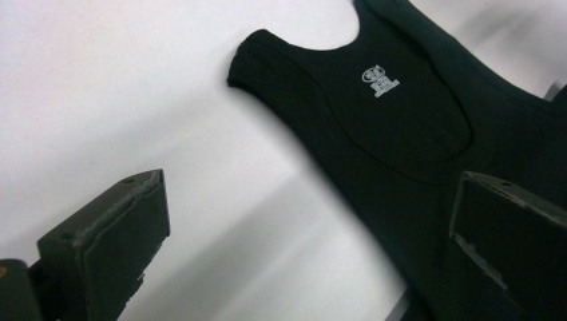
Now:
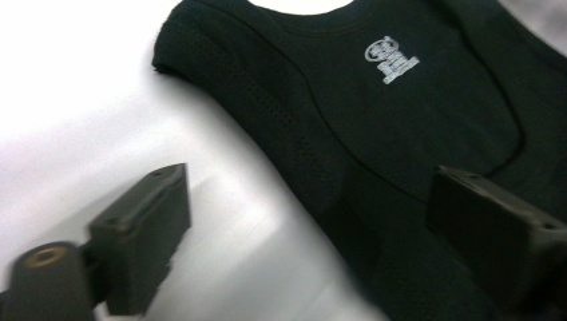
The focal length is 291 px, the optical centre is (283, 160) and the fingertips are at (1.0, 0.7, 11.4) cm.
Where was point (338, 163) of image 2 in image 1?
[344, 145]
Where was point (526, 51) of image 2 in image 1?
[477, 77]
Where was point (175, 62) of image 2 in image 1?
[244, 79]
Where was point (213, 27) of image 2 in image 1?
[266, 58]
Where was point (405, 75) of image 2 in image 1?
[390, 92]
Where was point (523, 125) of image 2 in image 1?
[473, 127]
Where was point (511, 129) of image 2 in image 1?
[465, 130]
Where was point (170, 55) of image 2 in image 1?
[240, 75]
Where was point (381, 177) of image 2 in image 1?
[372, 156]
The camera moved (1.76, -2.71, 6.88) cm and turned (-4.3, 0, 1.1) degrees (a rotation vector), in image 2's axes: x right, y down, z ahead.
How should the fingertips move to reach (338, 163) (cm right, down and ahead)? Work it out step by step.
Same point in image 1: (344, 145)
Lens distortion: small
Corrected for the turn = (344, 145) rotated by (4.3, 0, -1.1) degrees = (344, 122)
Parallax in y = 122 - 163 = -41 px
Pixels from centre = 122 - 160 = -38 px
Depth = (focal length * move down - pixels from centre * move ahead) / parallax = (291 * (-2.71) - (-38) * 6.88) / (-41) = (-788.61 - (-261.44)) / (-41) = -527.17 / (-41) = 12.9 cm
Right of the camera = (x - centre x) * depth / focal length = (338 - 283) * 12.9 / 291 = 2.4 cm
Down from the camera = (y - centre y) * depth / focal length = (163 - 160) * 12.9 / 291 = 0.1 cm
Offset = (right, down, depth) - fingertips = (2.4, 0.1, 12.9) - (1.0, 0.7, 11.4) = (1.4, -0.6, 1.5) cm
Would closing now pinch that exact spot? no
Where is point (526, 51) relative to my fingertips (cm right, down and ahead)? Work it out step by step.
Same point in image 1: (477, 77)
Lens distortion: small
Corrected for the turn = (477, 77) rotated by (4.3, 0, -1.1) degrees = (480, 49)
Parallax in x = 480 - 526 = -46 px
Pixels from centre = 480 - 283 = 197 px
Depth = (focal length * move right - pixels from centre * move ahead) / parallax = (291 * 1.76 - 197 * 6.88) / (-46) = (512.16 - 1355.36) / (-46) = -843.2 / (-46) = 18.3 cm
Right of the camera ~ 15.4 cm
Down from the camera ~ -7.0 cm
Offset = (right, down, depth) - fingertips = (15.4, -7.0, 18.3) - (1.0, 0.7, 11.4) = (14.4, -7.7, 6.9) cm
Would closing now pinch that exact spot? no
